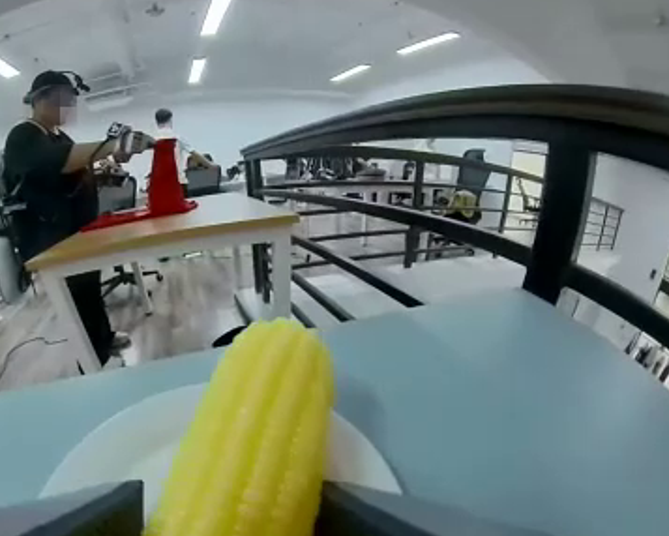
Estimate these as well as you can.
the white plate at [130, 448] distance from lens: 10.2 centimeters
measured depth of the point at [223, 454]: 7.0 centimeters
depth excess of the point at [173, 205] over the point at [40, 439]: 87.1 centimeters
depth order the point at [137, 139] vs the point at [460, 394] - farther: the point at [137, 139]
farther from camera (the point at [475, 403] vs the point at [276, 527]): the point at [475, 403]
